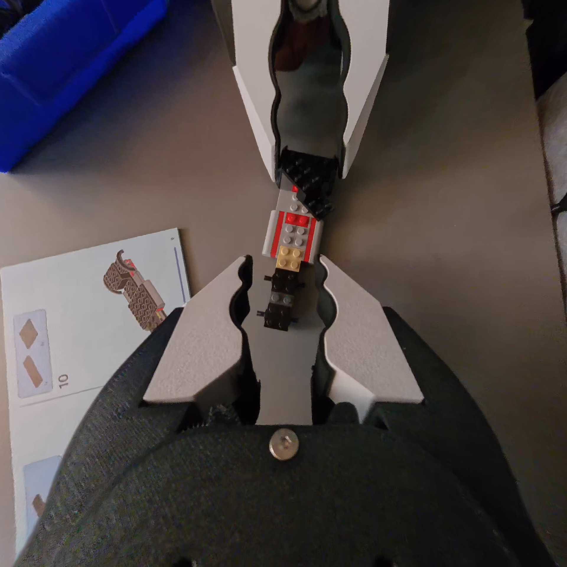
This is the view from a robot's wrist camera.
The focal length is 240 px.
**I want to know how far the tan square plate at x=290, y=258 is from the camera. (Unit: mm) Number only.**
160

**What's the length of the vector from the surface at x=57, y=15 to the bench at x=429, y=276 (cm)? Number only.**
28.5

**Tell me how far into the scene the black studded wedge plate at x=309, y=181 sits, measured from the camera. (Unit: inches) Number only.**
6.1

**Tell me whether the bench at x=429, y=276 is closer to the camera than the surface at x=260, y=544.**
No

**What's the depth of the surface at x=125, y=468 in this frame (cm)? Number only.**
5.0

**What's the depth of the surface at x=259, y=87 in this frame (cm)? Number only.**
13.5

